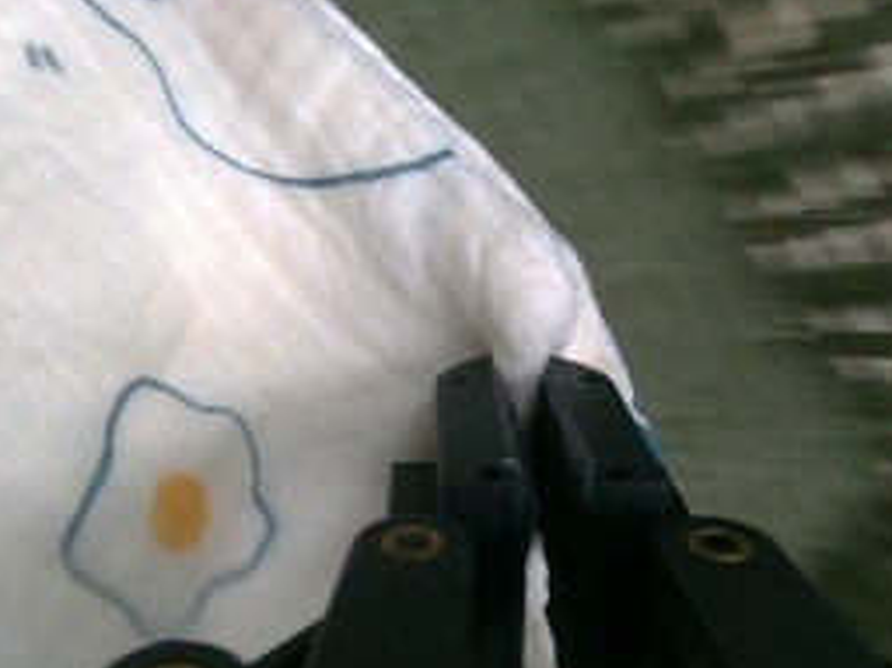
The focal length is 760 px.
Report the depth value at the orange yolk at (x=169, y=512).
A: 114 mm
B: 58 mm
C: 29 mm
D: 227 mm
-> A: 114 mm
Okay, and how long is the orange yolk at (x=169, y=512)?
-> 12 mm
